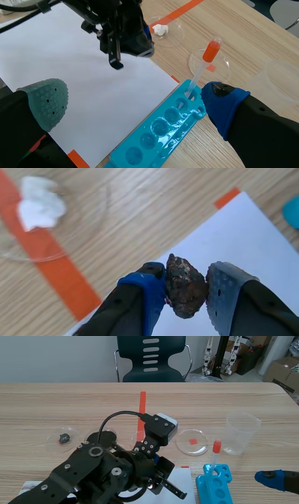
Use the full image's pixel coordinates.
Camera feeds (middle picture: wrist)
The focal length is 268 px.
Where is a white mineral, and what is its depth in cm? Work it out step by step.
Location: (39, 208)
Endpoints: (42, 177), (42, 227)
Size in the image = 227 - 177 = 50 px
True size ≈ 3.2 cm
Distance = focal length * true size / size in the image = 268 * 3.2 / 50 = 17.2 cm
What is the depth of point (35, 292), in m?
0.17
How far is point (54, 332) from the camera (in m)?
0.17
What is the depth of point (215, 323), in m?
0.14
